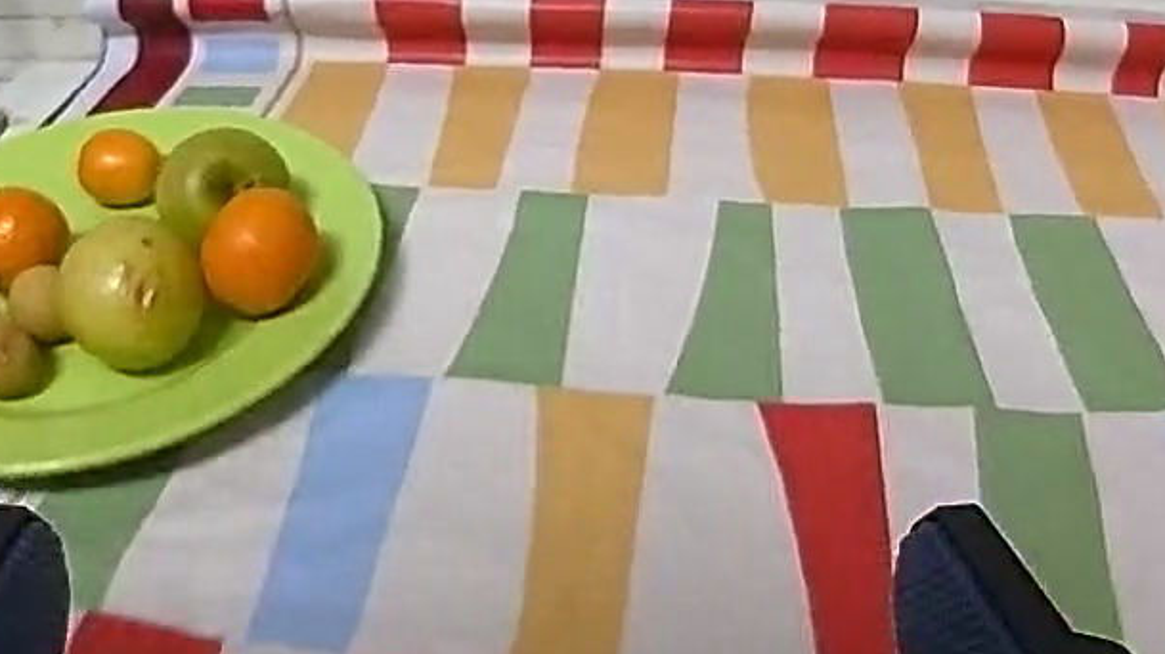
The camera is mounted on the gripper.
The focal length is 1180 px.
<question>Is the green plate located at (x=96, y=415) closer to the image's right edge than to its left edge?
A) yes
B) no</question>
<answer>B)</answer>
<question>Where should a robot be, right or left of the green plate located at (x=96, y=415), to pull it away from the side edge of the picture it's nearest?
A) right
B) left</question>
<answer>A)</answer>
